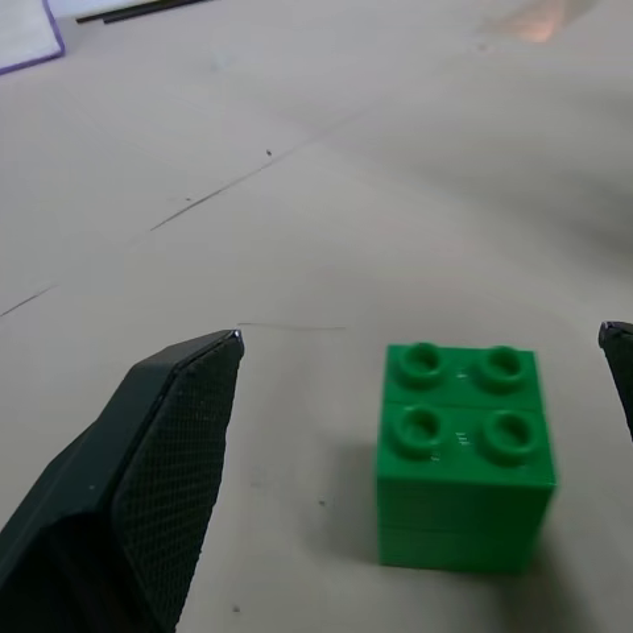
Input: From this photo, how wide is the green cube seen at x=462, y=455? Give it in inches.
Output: To fit around the green cube seen at x=462, y=455, the fingers should spread 1.2 in.
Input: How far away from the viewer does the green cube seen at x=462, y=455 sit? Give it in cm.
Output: From where the picture was taken, the green cube seen at x=462, y=455 is about 9.3 cm away.
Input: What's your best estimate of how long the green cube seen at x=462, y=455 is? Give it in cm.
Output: The estimate for the length of the green cube seen at x=462, y=455 is 4.8 cm.
